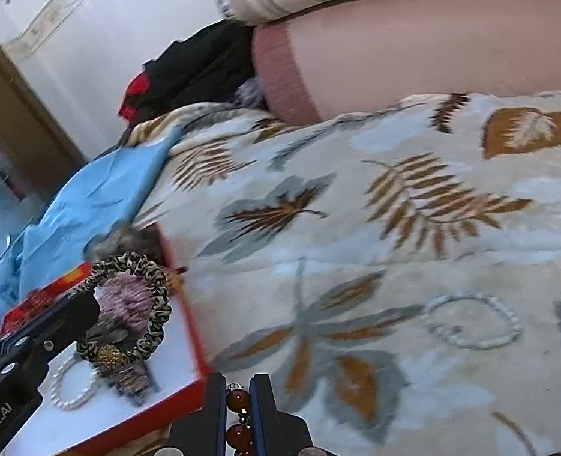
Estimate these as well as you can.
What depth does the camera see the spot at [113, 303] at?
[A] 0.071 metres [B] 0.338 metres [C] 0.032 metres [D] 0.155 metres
[B] 0.338 metres
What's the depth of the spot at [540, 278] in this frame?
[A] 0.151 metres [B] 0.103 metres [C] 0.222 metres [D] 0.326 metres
[C] 0.222 metres
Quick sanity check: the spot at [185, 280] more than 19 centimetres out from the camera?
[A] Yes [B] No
[A] Yes
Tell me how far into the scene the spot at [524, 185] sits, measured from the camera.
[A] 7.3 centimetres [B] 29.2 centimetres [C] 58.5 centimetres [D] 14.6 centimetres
[B] 29.2 centimetres
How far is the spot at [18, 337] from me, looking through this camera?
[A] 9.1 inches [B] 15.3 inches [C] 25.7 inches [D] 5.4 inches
[D] 5.4 inches
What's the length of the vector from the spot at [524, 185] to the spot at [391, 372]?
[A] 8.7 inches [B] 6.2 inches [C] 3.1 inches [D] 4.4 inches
[A] 8.7 inches
